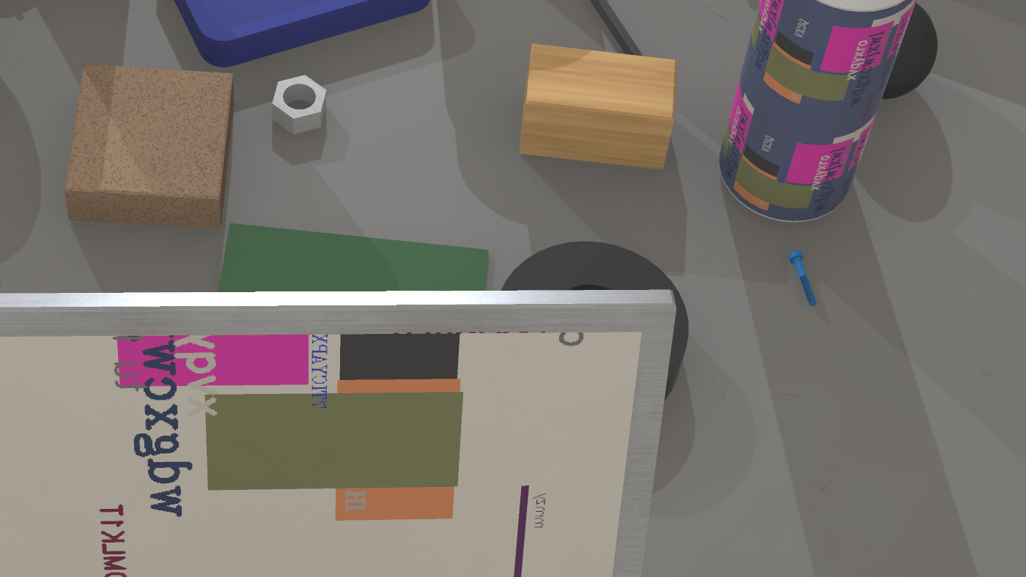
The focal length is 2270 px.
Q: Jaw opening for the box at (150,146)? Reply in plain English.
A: Close to 5.9 cm.
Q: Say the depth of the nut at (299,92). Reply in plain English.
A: It's 89.2 cm away.
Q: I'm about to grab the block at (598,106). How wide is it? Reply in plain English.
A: Roughly 5.7 cm.
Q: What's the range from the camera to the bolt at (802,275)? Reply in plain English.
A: The depth is 86.4 cm.
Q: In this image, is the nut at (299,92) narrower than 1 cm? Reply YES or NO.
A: NO.
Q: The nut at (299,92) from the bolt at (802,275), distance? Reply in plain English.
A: Looks like 20.9 cm.
